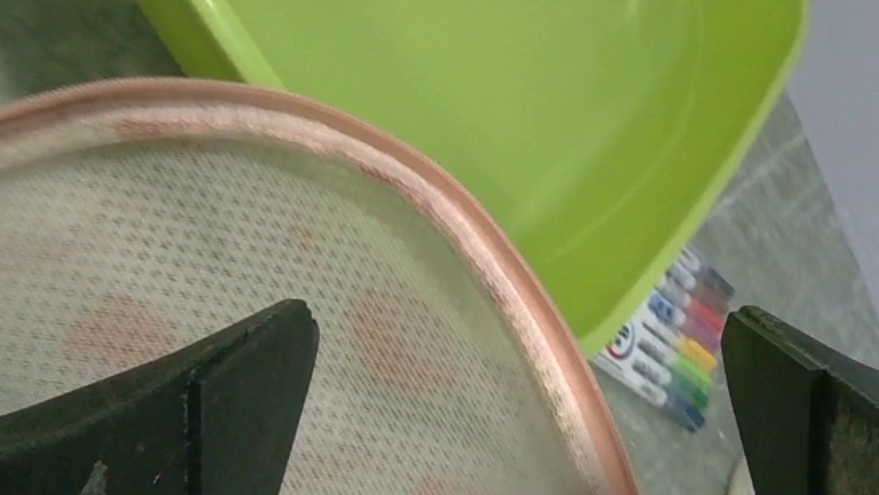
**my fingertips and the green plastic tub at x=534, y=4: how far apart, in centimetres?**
24.9 centimeters

